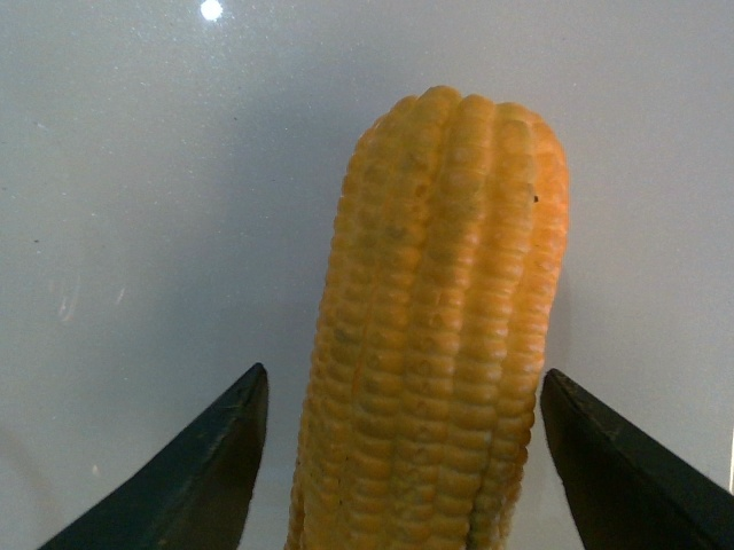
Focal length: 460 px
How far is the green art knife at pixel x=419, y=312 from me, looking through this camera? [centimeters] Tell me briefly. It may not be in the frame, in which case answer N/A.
N/A
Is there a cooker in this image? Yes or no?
no
